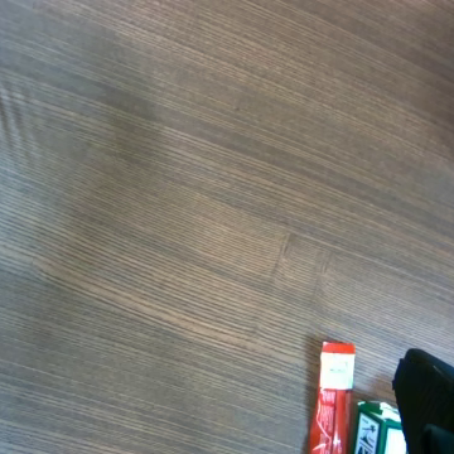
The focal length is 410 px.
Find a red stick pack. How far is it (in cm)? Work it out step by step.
Position in the image: (333, 409)
Edge pixels: (318, 397), (350, 400)
Size in pixels = √((350 − 318)² + (400 − 397)²) = 32 px
Real size ≈ 2.4 cm
Distance = focal length × real size ÷ size in pixels = 410 × 2.4 ÷ 32 = 30.8 cm
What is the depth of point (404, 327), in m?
0.325
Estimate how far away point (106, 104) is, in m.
0.305
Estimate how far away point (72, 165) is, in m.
0.295
